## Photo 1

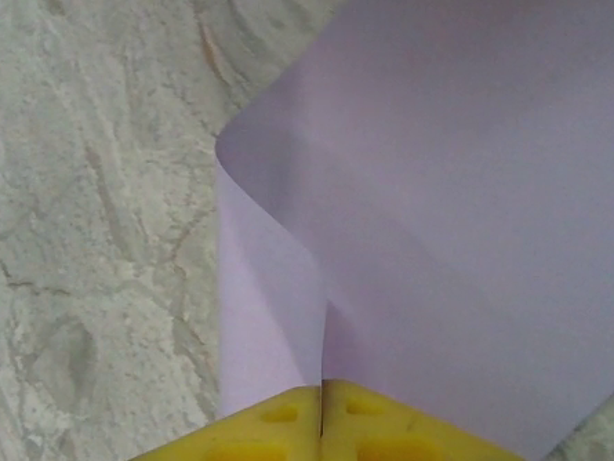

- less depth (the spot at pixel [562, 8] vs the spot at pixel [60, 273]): the spot at pixel [562, 8]
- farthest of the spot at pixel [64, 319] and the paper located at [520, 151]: the spot at pixel [64, 319]
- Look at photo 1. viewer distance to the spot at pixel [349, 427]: 0.076 metres
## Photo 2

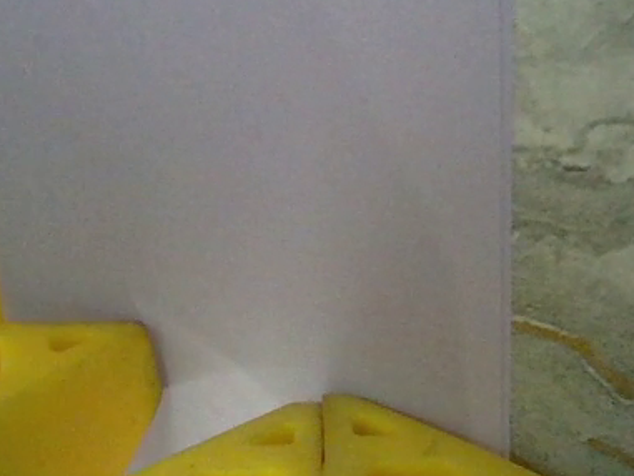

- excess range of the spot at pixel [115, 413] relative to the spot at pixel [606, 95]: 0.041 metres
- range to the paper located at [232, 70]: 0.084 metres
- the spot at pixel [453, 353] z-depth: 0.078 metres
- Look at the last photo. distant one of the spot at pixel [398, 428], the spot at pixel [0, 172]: the spot at pixel [0, 172]
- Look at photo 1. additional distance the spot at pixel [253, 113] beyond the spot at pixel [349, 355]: 0.031 metres
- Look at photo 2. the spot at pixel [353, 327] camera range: 0.086 metres
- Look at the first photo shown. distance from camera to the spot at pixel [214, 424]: 0.078 metres
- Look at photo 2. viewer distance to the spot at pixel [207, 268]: 0.099 metres
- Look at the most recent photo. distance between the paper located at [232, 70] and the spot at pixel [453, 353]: 0.045 metres
